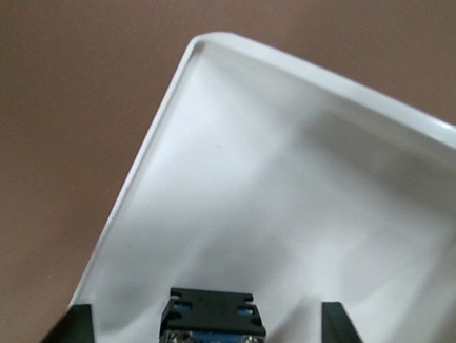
Prompt: The spot @ (317, 215): left or right of the hand?
Response: right

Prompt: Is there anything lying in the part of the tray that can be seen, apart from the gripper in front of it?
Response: No, it looks empty

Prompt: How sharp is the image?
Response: Slightly soft and grainy

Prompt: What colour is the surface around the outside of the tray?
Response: The surface around the tray is brown.

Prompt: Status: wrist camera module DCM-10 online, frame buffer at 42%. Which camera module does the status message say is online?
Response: The status message says camera module DCM-10 is online.

